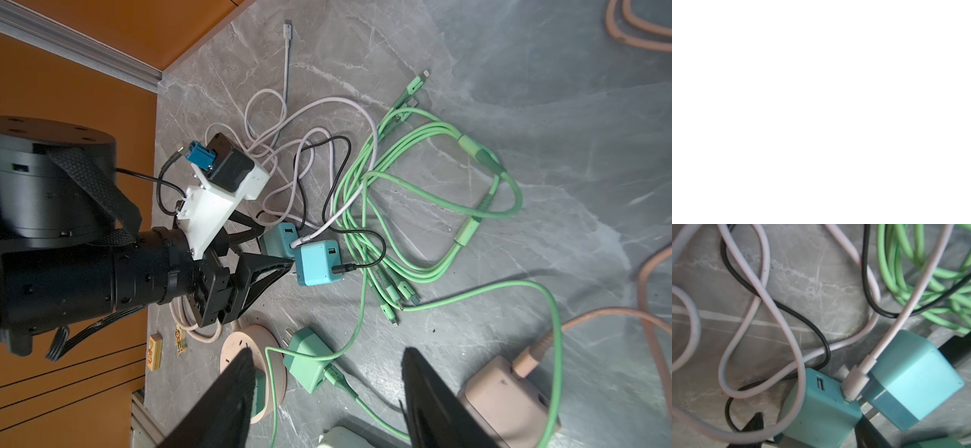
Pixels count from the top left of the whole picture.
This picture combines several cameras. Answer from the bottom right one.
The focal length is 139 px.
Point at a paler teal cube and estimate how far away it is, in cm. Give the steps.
Position in the image: (916, 378)
Edge pixels: (882, 414), (938, 350)
Apparent size = √((938 - 882)² + (414 - 350)²) = 85 px
Real size ≈ 4.4 cm
Depth = focal length × real size / apparent size = 139 × 4.4 / 85 = 7.2 cm
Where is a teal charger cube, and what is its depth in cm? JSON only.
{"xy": [822, 408], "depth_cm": 7.5}
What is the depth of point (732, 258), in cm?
7.9
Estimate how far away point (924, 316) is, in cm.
8.5
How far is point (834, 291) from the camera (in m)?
0.09
